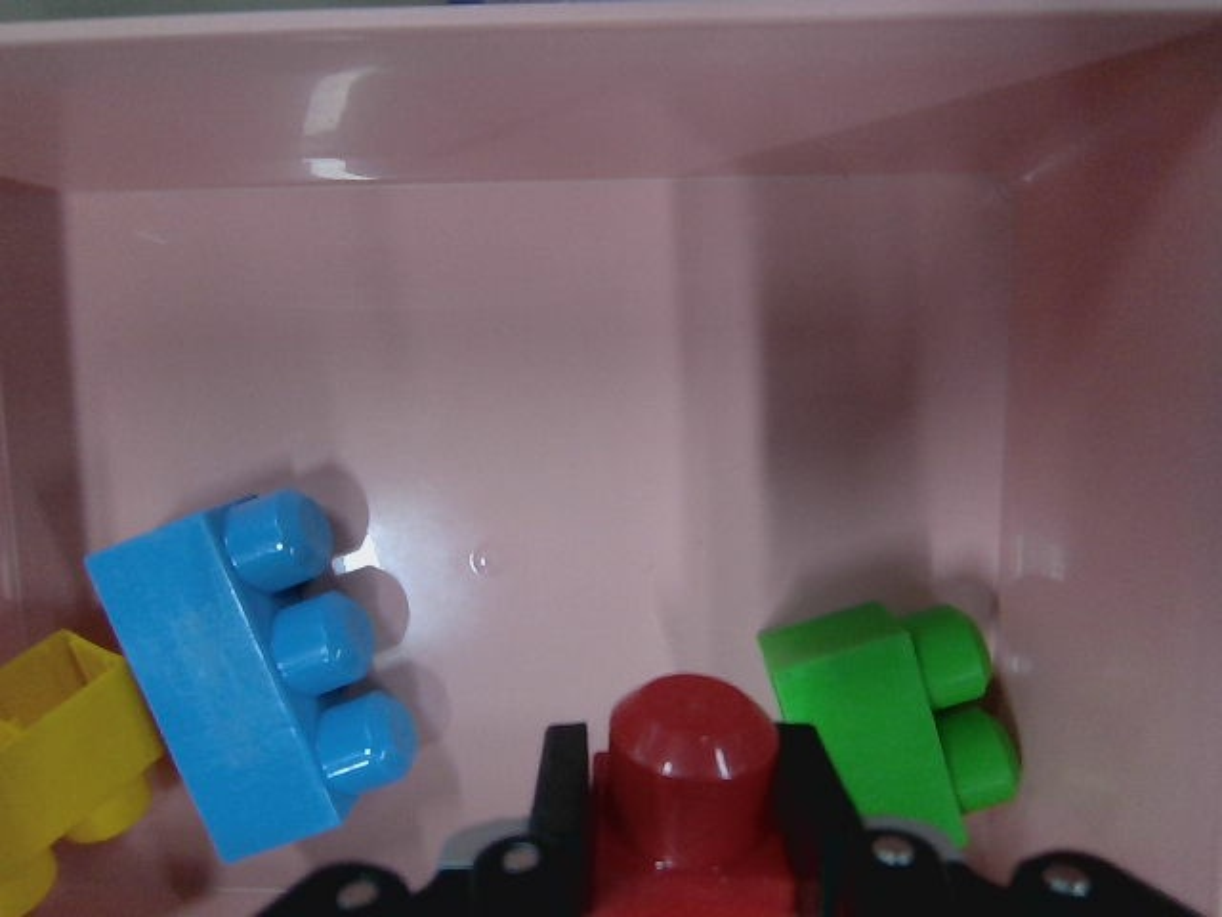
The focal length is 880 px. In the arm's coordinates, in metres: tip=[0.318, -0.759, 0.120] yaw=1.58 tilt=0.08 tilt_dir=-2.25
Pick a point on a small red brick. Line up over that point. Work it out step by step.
Small red brick: pixel (692, 767)
Where the gripper would land: (682, 784)
Error right in the image ≈ 0.001 m
Error up in the image ≈ 0.017 m
Image right, in the arm's axes = (cos(yaw), sin(yaw)) = (cos(1.58), sin(1.58)) = (-0.009, 1.000)
Image up, in the arm's axes = (-sin(yaw), cos(yaw)) = (-1.000, -0.009)
Move = error right × image right + error up × image up = 0.001 × (-0.009, 1.000) + 0.017 × (-1.000, -0.009) = (-0.017, 0.001) m
Target = tip + move = (0.318, -0.759) + (-0.017, 0.001) = (0.301, -0.758) m
Distance to move = √((-0.017)² + 0.001²) = 0.017 m
Lined up already (within 0.02 m)? 0.017 < 0.02, so yes
